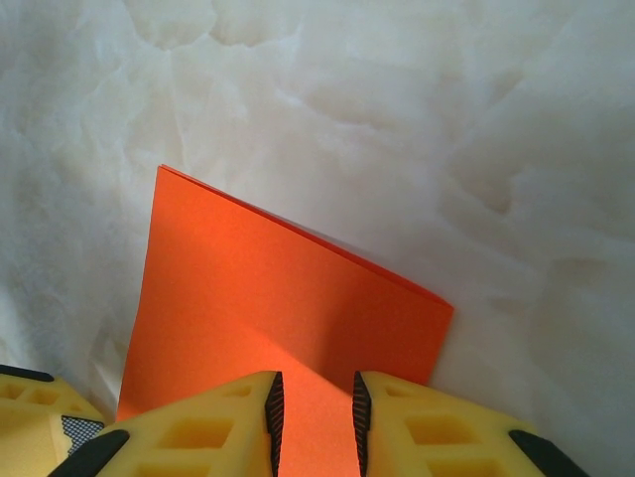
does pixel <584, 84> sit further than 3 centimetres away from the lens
yes
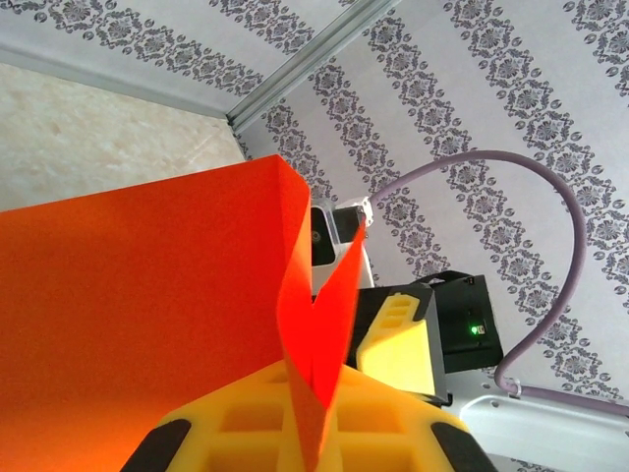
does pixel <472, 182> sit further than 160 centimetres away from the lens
no
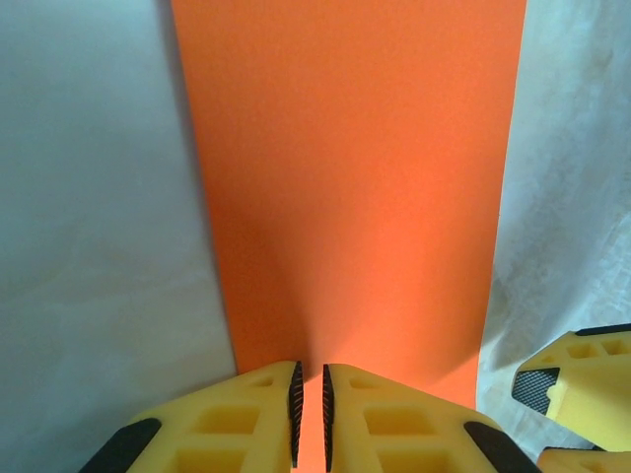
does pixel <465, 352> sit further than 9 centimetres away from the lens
yes
